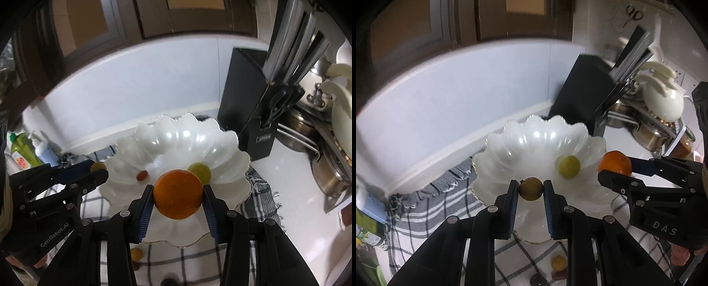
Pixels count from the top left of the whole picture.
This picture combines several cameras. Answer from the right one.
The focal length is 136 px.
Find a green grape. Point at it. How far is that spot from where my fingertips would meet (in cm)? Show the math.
Where the fingertips would meet: at (529, 185), depth: about 13.1 cm
Green grape: at (569, 166), depth: about 26.1 cm
Ahead = object depth - fingertip depth = 26.1 - 13.1 = 13.0 cm
Right of the fingertips: about 7.7 cm
Down from the fingertips: about -0.1 cm
Straight-line distance = sqrt(ahead^2 + right^2 + down^2) = sqrt(13.0^2 + 7.7^2 + (-0.1)^2) = 15.1 cm
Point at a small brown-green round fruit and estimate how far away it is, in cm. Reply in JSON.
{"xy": [530, 192], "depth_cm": 11.2}
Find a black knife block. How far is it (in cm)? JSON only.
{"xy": [585, 97], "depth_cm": 27.6}
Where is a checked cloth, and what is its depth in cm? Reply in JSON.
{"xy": [443, 198], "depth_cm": 24.9}
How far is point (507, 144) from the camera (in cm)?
30.5
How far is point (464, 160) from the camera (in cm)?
31.4
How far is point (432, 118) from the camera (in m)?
0.22
